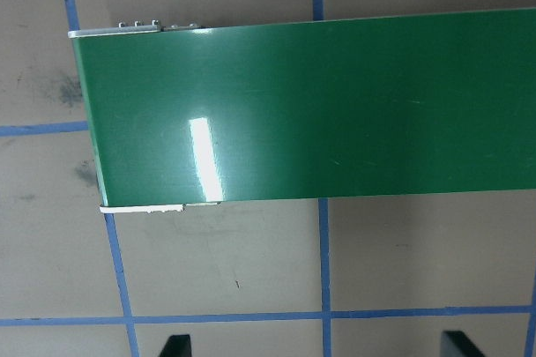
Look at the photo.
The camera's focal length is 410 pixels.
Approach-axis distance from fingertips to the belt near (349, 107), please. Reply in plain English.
Looks like 0.205 metres.

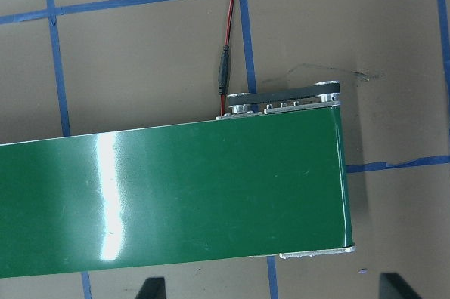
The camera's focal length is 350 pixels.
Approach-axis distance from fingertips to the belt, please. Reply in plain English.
Looks like 0.223 metres.

